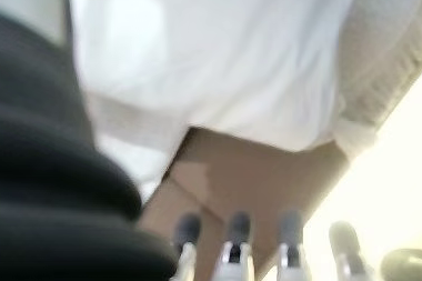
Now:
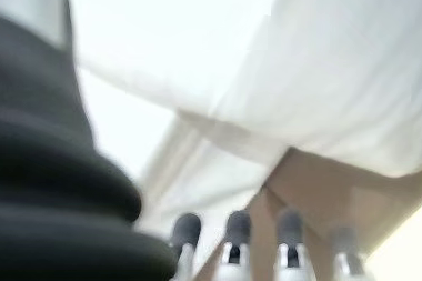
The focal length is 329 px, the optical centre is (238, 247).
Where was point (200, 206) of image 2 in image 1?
hidden
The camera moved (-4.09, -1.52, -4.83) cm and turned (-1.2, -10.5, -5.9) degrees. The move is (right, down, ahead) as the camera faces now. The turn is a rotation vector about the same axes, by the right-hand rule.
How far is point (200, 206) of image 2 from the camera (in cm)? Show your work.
In image 1: hidden, so can't triangulate
Estimated depth ≈ 45.5 cm
